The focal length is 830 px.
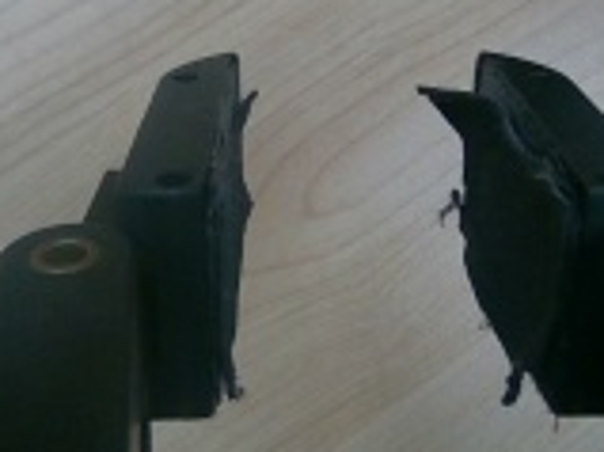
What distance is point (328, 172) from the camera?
7.33 inches

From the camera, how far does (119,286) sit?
0.245 feet

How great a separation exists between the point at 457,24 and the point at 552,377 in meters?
0.116

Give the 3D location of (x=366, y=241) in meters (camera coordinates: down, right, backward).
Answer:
(0.003, 0.015, -0.188)

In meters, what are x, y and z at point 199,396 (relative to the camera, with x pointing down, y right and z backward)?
(0.018, -0.011, -0.088)

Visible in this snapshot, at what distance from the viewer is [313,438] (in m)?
0.190

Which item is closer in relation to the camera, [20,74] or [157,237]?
[157,237]

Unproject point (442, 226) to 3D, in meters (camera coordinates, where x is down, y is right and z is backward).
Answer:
(0.000, 0.032, -0.188)

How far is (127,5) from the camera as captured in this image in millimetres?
181

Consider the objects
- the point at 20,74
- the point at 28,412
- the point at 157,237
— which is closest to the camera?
the point at 28,412

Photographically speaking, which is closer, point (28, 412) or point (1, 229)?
point (28, 412)

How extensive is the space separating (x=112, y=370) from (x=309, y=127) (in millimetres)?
126

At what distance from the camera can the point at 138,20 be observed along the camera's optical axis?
0.595ft

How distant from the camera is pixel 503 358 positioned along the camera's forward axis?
0.626ft

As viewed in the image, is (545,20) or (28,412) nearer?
(28,412)

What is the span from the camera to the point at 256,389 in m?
0.189

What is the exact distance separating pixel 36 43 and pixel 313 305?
0.280 ft

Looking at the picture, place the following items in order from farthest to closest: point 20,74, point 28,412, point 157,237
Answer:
point 20,74 → point 157,237 → point 28,412

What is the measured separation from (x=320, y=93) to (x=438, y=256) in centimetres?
4.6

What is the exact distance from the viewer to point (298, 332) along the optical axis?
18.8cm

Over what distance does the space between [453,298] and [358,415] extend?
0.034 m

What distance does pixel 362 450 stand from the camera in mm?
191

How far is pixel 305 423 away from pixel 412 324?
0.033m
